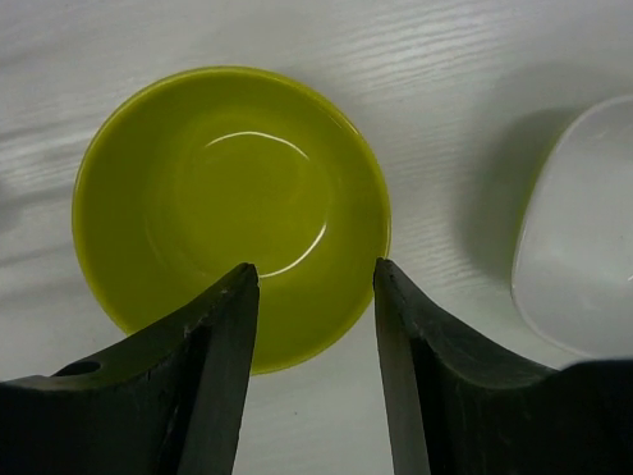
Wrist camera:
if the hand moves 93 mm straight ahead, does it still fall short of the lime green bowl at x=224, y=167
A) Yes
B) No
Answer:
B
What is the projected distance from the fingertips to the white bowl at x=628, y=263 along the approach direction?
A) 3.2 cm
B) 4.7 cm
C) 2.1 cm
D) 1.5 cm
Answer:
B
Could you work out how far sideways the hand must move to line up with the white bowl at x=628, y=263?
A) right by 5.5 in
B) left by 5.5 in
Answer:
A
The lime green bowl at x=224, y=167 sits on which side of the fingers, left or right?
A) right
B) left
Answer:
B
